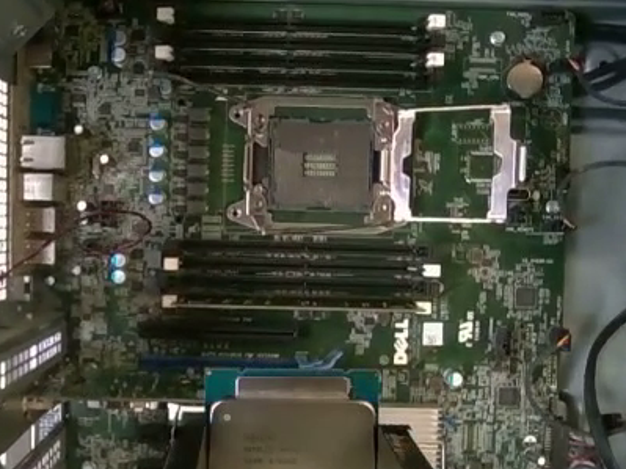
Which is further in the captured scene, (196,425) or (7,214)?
(7,214)

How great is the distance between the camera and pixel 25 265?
32.0 centimetres

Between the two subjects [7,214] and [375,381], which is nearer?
[375,381]

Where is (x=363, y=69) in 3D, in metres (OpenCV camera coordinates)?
(0.027, -0.093, 0.359)

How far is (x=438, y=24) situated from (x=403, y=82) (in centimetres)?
3.5

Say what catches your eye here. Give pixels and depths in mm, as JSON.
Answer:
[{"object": "motherboard", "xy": [479, 300], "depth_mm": 370}]

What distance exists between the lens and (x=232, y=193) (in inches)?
13.87

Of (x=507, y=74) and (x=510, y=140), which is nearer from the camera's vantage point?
(x=510, y=140)

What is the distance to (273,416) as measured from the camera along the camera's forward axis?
0.159 metres

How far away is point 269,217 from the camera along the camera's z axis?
1.161 feet

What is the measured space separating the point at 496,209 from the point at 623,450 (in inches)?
7.17

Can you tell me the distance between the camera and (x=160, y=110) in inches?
13.70

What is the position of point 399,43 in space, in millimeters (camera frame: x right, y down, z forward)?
(47, -107, 358)

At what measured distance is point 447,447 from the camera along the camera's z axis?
0.367m

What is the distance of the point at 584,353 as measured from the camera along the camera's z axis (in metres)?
0.394

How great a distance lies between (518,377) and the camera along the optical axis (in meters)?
0.373

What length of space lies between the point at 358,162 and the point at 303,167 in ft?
0.102

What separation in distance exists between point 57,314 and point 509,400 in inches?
10.45
